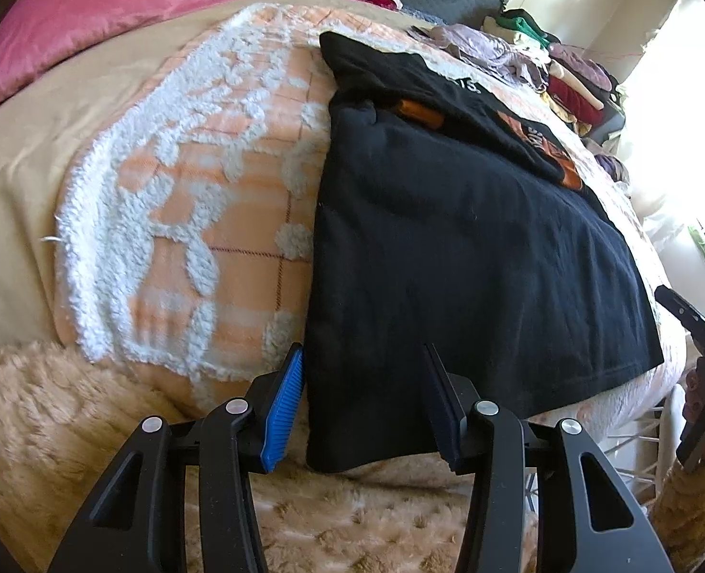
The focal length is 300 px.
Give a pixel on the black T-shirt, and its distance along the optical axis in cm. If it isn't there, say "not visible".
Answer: (457, 244), 14.5 cm
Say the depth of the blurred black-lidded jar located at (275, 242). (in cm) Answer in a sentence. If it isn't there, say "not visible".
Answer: not visible
